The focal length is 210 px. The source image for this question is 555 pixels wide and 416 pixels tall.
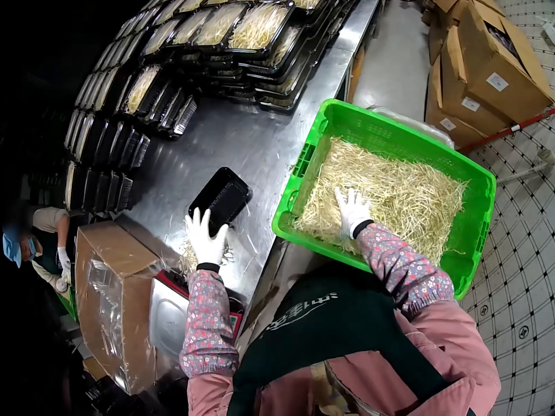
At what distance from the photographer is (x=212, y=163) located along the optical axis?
2.268ft

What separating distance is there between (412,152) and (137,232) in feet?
3.482

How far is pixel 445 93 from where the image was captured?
85.6 cm

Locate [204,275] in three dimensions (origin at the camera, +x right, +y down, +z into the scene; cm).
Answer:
(-16.9, 15.3, 45.2)

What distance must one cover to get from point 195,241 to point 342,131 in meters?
0.562

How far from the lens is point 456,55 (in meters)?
0.621

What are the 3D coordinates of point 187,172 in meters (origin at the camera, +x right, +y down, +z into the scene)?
(-0.325, -0.127, 0.713)

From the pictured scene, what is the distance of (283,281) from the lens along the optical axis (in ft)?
4.645

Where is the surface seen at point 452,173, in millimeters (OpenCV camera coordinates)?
(562, -114, 513)

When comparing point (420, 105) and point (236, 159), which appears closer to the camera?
point (236, 159)

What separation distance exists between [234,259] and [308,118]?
0.479 meters

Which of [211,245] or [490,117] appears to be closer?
[211,245]

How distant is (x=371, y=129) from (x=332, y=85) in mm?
205

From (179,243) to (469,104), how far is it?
1.558 metres

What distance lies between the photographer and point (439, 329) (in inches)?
7.17

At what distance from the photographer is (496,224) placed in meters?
0.715

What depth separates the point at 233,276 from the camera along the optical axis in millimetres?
618

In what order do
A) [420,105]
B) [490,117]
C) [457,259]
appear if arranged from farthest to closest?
[420,105] → [490,117] → [457,259]

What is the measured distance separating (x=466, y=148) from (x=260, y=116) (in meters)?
1.503

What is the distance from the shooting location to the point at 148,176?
0.751 meters

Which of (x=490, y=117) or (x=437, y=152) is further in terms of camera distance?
(x=490, y=117)

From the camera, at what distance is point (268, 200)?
0.612m

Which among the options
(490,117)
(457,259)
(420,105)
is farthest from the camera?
(420,105)
